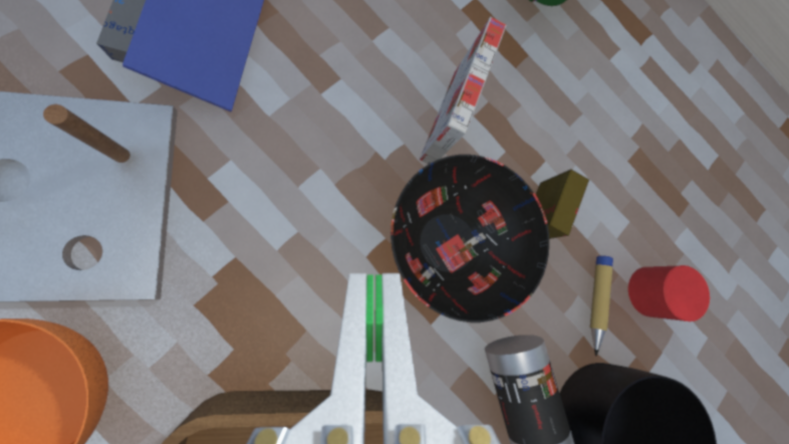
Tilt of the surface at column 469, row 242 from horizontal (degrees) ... 1 deg
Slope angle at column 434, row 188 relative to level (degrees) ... 52 deg
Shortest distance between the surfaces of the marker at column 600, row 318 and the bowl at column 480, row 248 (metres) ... 0.092m
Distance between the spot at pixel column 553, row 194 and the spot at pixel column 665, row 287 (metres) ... 0.123m
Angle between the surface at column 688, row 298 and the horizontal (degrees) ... 0 deg
